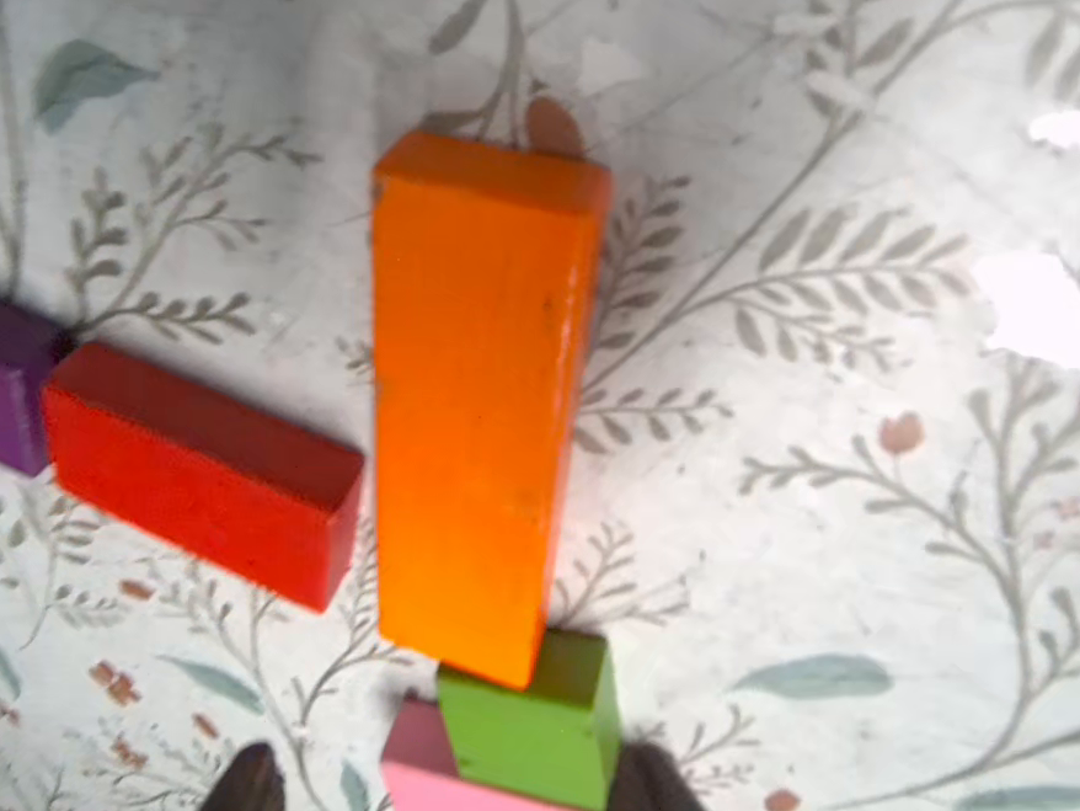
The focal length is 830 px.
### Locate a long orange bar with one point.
[480, 401]

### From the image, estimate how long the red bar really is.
2.5 inches.

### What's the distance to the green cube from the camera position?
6.1 inches.

